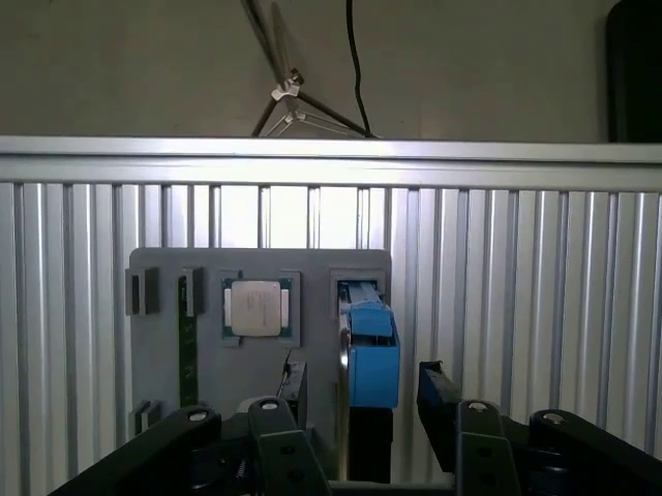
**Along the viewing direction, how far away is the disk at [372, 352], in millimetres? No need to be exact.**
Looks like 172 millimeters.

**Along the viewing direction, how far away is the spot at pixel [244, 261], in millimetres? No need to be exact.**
Looks like 321 millimeters.

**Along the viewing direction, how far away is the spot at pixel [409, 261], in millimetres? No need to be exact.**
Looks like 331 millimeters.

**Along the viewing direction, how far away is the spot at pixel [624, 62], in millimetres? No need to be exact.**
Looks like 1059 millimeters.

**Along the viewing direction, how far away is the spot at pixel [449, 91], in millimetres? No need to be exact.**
Looks like 1129 millimeters.

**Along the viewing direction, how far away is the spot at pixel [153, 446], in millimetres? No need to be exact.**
Looks like 90 millimeters.

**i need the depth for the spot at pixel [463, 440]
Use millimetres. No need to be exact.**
I'd estimate 90 millimeters.

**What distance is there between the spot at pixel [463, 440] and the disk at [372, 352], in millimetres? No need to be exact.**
83 millimeters or so.

